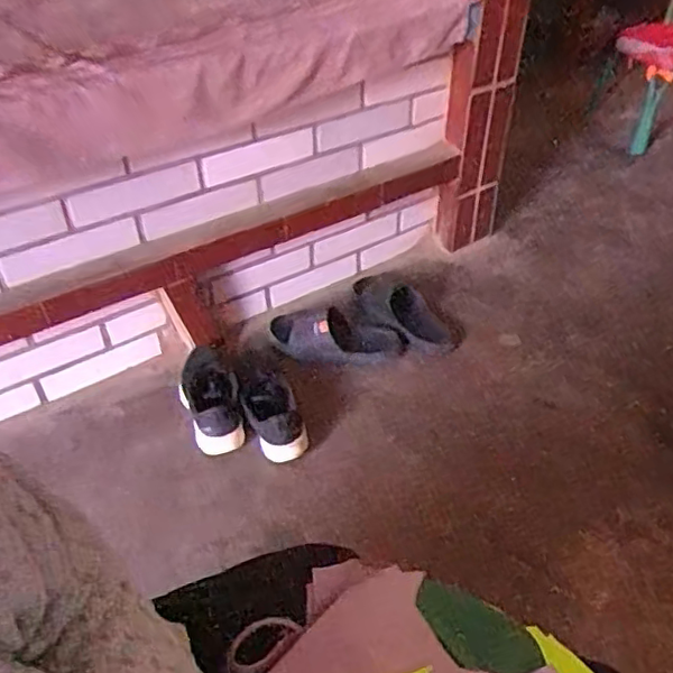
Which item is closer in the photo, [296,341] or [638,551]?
[638,551]

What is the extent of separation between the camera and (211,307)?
137.5cm

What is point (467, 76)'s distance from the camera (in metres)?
1.417

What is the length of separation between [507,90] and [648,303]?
0.557m

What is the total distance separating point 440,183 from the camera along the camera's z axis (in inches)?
61.38

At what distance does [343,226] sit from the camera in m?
1.446

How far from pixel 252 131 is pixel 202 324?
15.72 inches

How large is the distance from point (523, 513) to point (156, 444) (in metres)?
0.663

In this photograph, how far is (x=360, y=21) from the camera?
1205 mm

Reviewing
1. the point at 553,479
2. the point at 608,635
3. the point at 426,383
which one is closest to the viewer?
the point at 608,635

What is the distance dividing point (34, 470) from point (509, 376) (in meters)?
0.937

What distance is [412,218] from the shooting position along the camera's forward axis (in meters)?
1.572

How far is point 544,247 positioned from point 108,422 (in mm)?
1199

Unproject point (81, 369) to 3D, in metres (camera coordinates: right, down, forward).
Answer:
(-0.491, 0.064, 1.305)

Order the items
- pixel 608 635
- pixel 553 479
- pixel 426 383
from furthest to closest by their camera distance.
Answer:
pixel 426 383 > pixel 553 479 > pixel 608 635

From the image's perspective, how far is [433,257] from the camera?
5.532 feet

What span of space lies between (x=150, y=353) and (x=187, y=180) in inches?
14.14

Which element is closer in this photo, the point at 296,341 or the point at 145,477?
the point at 145,477

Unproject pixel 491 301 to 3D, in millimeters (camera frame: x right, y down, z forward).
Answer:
(345, -78, 1507)

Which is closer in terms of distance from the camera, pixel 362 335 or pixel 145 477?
pixel 145 477

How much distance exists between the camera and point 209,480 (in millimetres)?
1216

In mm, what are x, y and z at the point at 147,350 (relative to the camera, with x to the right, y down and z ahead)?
(-374, 28, 1345)

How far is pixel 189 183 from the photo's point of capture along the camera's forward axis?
3.976 ft
